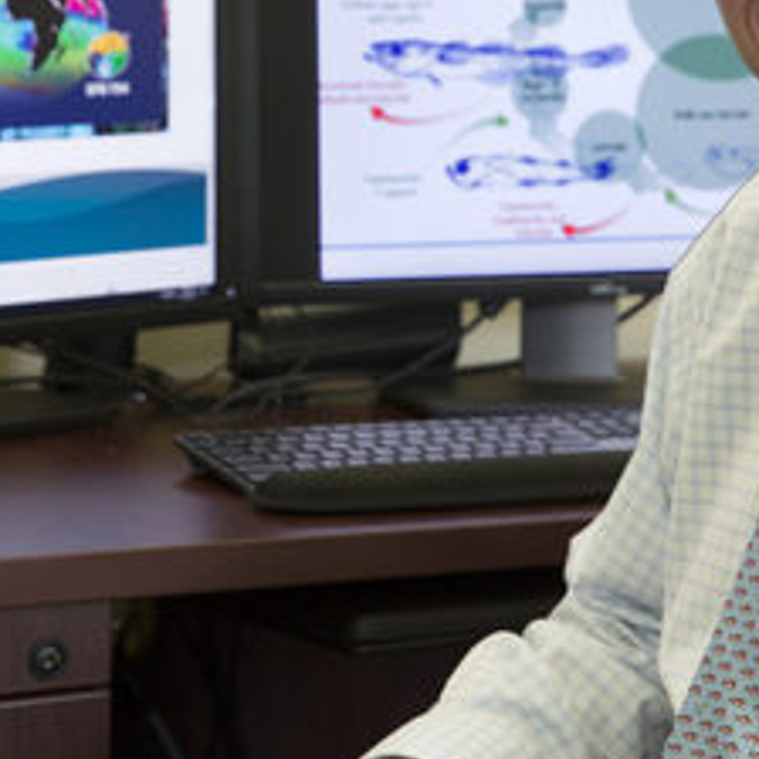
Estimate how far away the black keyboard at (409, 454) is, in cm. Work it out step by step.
Endpoints: (198, 465), (637, 445)
Actual size ≈ 35.2 cm
Size in pixels = √((637 - 198)² + (465 - 445)²) = 439 px
Focal length ≈ 1700 px
Depth = focal length · actual size / size in pixels = 1700 · 35.2 / 439 = 136.3 cm
